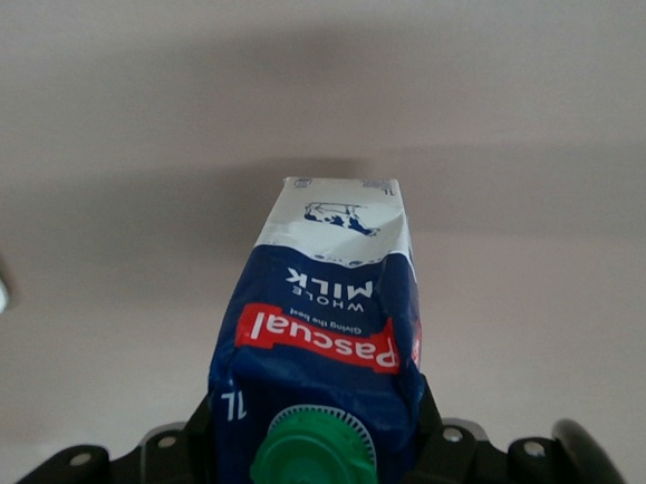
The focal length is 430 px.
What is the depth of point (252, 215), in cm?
40.0
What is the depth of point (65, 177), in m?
0.40
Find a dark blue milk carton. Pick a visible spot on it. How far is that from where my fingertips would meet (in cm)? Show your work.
Where the fingertips would meet: at (321, 391), depth ≈ 16.4 cm
Dark blue milk carton: at (316, 386), depth ≈ 11.5 cm
Forward = object depth - fingertip depth = 11.5 - 16.4 = -4.9 cm
Right of the fingertips ≈ 0.2 cm
Down from the fingertips ≈ -1.9 cm
Straight-line distance = √(forward² + right² + down²) = √((-4.9)² + 0.2² + (-1.9)²) = 5.3 cm
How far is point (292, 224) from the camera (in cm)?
20.2
